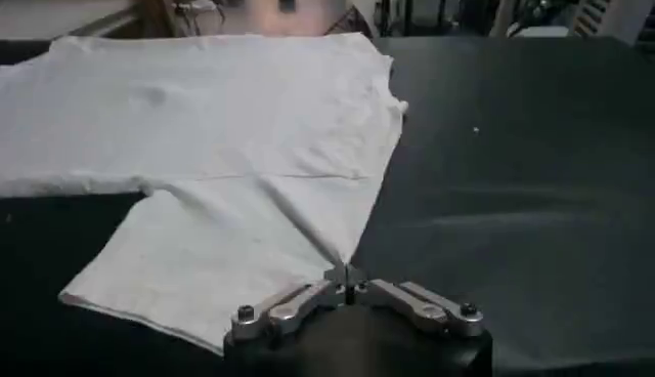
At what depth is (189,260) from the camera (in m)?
0.243

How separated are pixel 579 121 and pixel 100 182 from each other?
502 mm

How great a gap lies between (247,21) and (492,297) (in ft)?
13.859

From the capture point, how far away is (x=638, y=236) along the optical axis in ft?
0.805

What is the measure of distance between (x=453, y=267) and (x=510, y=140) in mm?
185

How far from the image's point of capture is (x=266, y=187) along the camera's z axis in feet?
0.966

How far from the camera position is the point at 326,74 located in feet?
1.542

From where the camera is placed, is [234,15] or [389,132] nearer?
[389,132]

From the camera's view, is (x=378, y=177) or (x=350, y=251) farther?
(x=378, y=177)

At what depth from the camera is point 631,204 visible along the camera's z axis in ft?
0.884

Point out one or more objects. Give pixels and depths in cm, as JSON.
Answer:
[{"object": "shirt", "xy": [235, 154], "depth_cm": 33.8}]

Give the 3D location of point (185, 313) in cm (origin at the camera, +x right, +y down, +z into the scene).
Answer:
(-9.2, 7.7, 21.1)

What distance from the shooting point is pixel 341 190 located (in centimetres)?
29.3

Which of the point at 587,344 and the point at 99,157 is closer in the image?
the point at 587,344

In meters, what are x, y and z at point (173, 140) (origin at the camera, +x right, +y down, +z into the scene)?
(-0.170, -0.057, 0.361)

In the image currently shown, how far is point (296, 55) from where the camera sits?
523 mm

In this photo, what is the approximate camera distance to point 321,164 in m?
0.320

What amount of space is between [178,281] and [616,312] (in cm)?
28.3
